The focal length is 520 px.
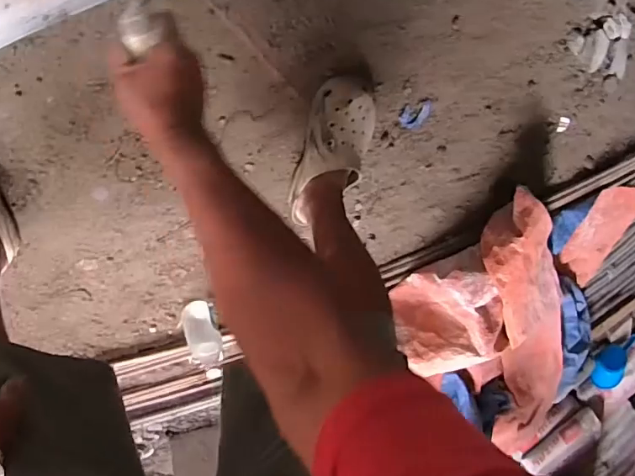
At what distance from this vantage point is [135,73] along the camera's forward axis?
1.354 feet

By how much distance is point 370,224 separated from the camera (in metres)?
1.059

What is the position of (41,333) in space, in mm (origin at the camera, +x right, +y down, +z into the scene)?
(-566, 211, 962)

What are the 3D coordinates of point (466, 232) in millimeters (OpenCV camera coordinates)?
(355, -7, 1194)

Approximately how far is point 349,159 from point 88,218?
464 millimetres

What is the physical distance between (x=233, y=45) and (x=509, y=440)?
79.14 inches

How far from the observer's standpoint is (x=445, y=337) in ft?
3.601

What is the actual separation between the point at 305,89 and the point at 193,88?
16.22 inches

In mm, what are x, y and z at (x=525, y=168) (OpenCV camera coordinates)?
(507, -152, 1163)

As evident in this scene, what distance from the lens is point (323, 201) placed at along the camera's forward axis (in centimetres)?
84.2

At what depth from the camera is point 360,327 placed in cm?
70.5

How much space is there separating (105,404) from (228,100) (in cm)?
49.3

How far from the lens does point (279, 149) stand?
888mm

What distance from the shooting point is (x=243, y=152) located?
862mm

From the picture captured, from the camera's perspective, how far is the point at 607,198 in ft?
4.126

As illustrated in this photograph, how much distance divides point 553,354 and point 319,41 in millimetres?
1257

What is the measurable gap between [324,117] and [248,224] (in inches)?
19.00

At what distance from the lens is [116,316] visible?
100.0cm
